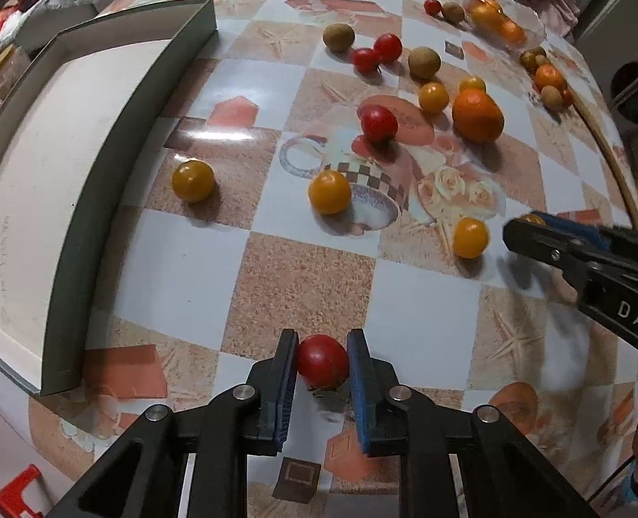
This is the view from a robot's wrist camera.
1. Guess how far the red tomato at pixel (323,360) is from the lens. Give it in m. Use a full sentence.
Seen from the camera, the red tomato at pixel (323,360) lies at a depth of 0.106 m.
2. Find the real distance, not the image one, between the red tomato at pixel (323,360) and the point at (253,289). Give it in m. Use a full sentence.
The distance separating the red tomato at pixel (323,360) and the point at (253,289) is roughly 0.051 m.
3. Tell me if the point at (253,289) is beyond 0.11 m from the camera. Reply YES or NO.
YES
